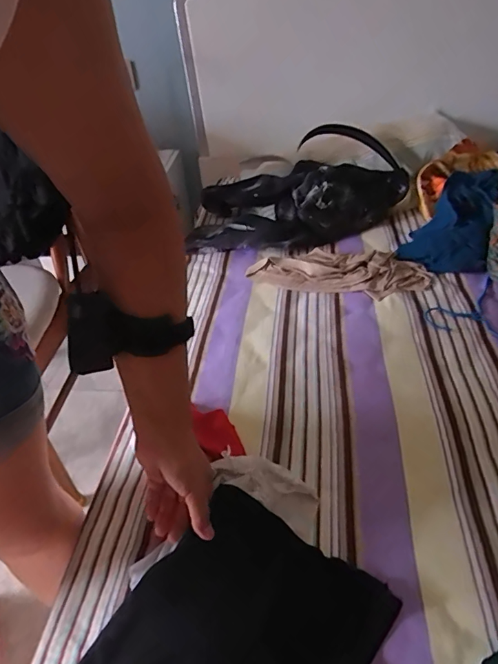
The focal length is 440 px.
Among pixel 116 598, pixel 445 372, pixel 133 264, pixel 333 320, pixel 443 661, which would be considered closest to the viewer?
pixel 133 264

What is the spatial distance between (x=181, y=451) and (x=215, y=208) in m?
0.897

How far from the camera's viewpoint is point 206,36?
1.327 meters

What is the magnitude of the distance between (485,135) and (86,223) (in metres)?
1.441

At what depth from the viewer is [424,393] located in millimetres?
686

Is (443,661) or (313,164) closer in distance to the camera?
(443,661)

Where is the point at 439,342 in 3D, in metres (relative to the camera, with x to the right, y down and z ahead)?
(0.337, 0.018, 0.781)

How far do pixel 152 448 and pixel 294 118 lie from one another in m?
1.077

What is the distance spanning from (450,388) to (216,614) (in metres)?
0.475

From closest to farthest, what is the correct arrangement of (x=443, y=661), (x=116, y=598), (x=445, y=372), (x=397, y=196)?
(x=443, y=661) < (x=116, y=598) < (x=445, y=372) < (x=397, y=196)

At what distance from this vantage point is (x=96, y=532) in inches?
22.50

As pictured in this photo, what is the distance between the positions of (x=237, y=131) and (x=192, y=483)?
3.954ft

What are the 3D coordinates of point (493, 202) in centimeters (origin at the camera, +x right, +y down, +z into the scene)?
(51.1, -27.0, 92.6)

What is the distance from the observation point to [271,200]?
3.588 ft

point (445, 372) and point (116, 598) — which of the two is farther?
point (445, 372)

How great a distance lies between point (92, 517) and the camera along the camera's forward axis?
1.953 feet

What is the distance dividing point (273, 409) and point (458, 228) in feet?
1.999

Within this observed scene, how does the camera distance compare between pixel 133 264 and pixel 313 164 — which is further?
pixel 313 164

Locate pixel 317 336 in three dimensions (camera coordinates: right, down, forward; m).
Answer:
(0.122, 0.008, 0.793)

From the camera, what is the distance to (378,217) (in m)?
1.086

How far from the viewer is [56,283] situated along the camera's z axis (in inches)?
39.82

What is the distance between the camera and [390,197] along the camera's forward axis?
109.3 cm

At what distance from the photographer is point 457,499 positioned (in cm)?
56.4
